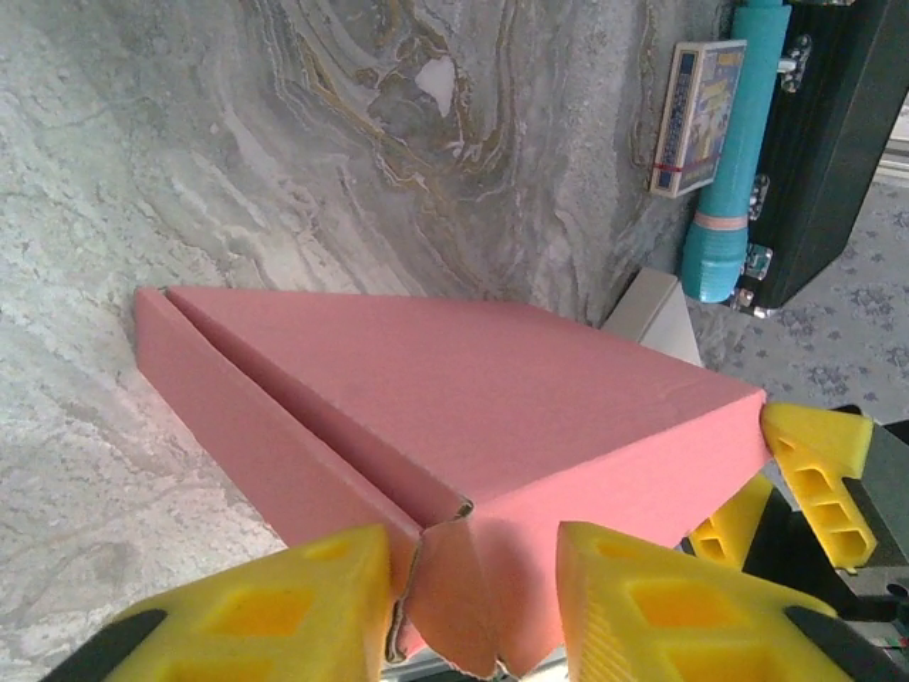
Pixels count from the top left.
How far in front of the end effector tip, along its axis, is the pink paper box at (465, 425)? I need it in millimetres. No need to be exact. Around 31 mm to go.
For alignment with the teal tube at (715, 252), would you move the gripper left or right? For the teal tube at (715, 252), it's right.
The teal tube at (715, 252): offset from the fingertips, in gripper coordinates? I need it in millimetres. Move the gripper 183 mm right, 45 mm down and 333 mm forward.
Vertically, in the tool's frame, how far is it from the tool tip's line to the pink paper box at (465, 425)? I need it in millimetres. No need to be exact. A correction of 5 mm up.
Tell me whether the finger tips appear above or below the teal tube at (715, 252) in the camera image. The finger tips appear below the teal tube at (715, 252) in the camera image.
